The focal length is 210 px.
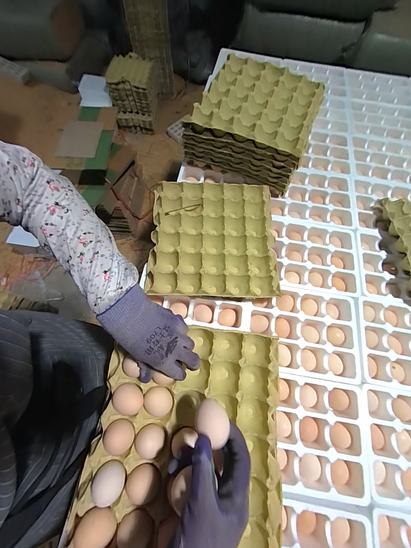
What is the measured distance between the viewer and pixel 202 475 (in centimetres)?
19.8

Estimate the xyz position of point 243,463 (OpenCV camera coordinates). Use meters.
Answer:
(0.042, 0.211, 0.227)

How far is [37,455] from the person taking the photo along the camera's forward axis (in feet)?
0.838

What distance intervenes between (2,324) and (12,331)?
1.2cm

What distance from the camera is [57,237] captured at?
0.261 metres

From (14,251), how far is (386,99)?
6.742ft

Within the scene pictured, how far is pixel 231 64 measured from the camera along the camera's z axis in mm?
546

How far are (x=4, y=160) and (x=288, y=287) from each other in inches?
19.85

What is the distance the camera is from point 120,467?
0.292 metres

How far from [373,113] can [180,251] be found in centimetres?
85.5

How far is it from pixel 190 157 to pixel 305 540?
822 millimetres

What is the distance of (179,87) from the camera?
1692 mm

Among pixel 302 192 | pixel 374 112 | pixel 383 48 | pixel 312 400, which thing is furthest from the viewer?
pixel 383 48

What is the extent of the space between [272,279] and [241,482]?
32.6cm

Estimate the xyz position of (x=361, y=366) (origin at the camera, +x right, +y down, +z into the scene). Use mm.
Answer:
(320, 190, 426)

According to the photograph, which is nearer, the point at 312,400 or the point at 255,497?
the point at 255,497

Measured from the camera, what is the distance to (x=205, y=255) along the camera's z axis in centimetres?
46.1

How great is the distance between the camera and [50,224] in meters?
0.257

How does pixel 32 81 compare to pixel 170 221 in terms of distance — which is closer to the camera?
pixel 170 221

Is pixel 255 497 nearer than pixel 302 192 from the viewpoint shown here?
Yes

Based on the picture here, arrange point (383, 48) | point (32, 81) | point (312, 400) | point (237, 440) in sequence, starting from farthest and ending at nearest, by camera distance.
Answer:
point (32, 81) → point (383, 48) → point (312, 400) → point (237, 440)

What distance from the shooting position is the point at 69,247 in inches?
10.11

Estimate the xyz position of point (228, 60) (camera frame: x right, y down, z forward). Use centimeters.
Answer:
(5.8, -53.5, 54.4)
